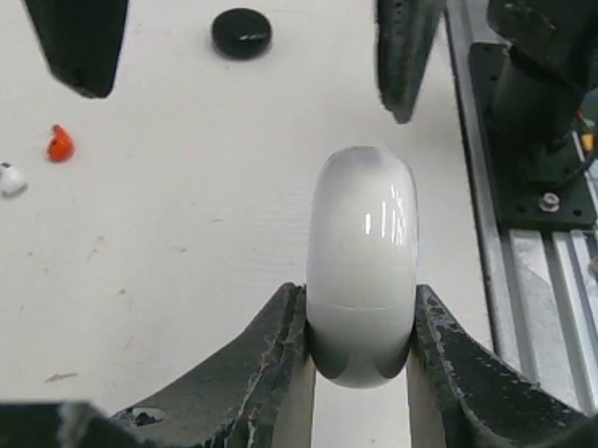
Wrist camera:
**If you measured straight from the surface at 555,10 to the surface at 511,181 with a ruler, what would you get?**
It comes to 119 mm.

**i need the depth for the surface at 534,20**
371 mm or so.

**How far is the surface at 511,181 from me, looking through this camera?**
That's 429 mm.

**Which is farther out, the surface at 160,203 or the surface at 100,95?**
the surface at 160,203

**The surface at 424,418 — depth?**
About 99 mm from the camera.

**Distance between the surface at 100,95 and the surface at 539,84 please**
About 347 mm apart.

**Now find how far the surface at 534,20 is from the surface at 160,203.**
Just about 260 mm.

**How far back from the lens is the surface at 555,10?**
Roughly 359 mm.

